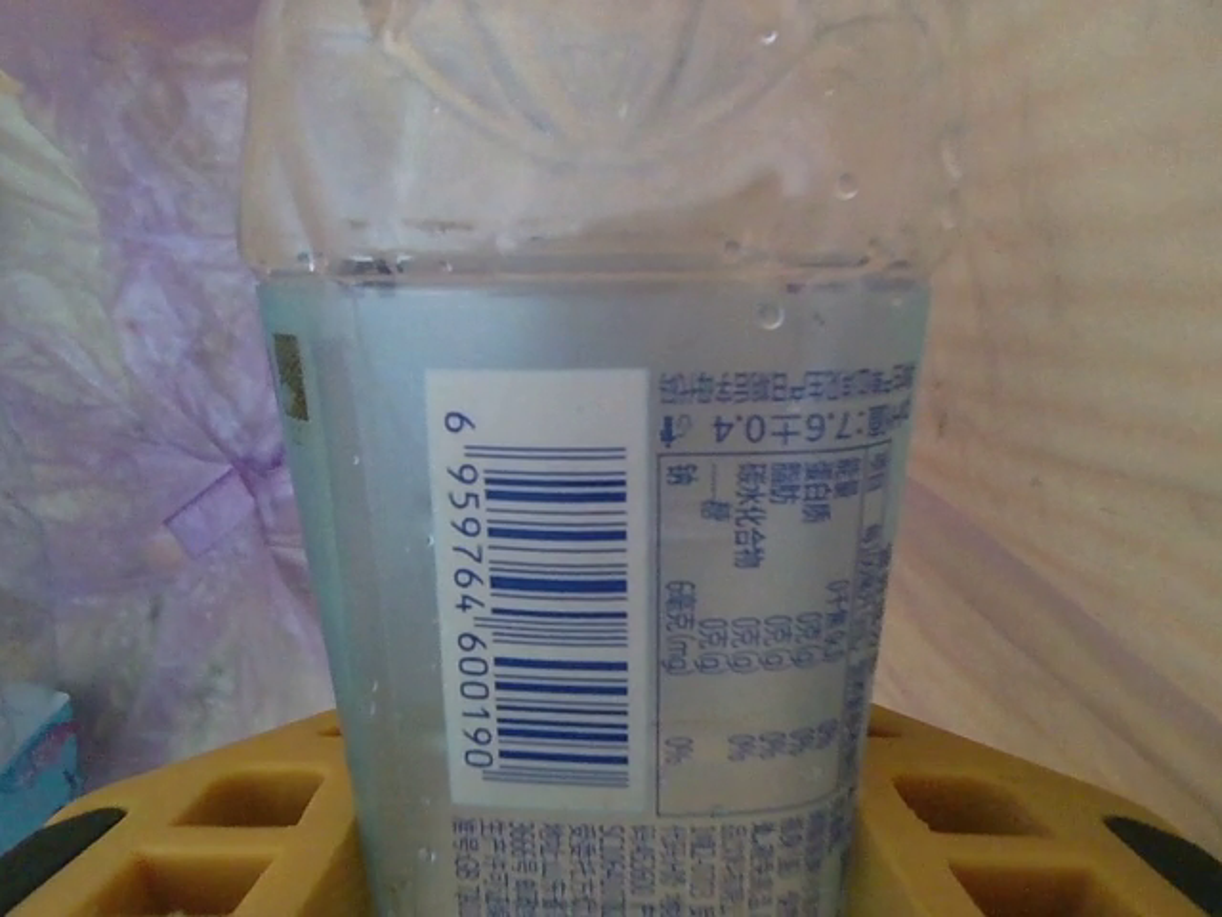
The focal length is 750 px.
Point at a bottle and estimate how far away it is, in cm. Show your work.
Pixel: (592, 256)
Opposite edges: (291, 458), (904, 458)
Size in pixels = 904 - 291 = 613 px
Real size ≈ 4.6 cm
Depth = focal length × real size / size in pixels = 750 × 4.6 / 613 = 5.6 cm
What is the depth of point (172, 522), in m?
0.139
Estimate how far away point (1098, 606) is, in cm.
17.6
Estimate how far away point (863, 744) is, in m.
0.063
